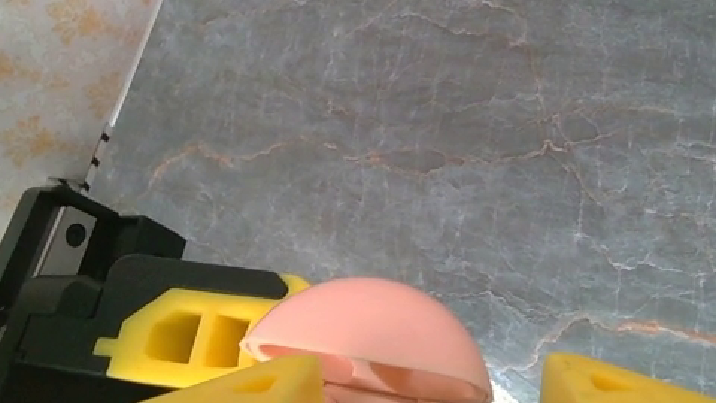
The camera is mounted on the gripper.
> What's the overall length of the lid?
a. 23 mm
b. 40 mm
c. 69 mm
b
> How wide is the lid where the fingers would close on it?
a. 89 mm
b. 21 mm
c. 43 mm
b
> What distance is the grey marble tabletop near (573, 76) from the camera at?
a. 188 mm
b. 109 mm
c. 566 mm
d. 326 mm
d
